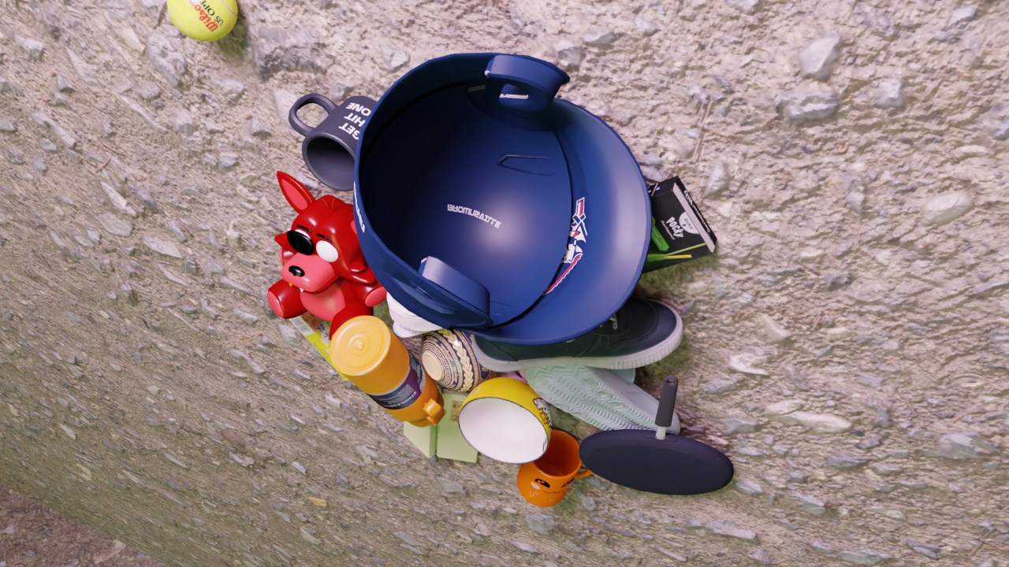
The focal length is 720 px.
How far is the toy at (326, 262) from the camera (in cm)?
89.7
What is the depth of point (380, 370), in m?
0.89
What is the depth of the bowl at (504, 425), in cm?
90.8
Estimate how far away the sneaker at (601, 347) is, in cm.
75.6
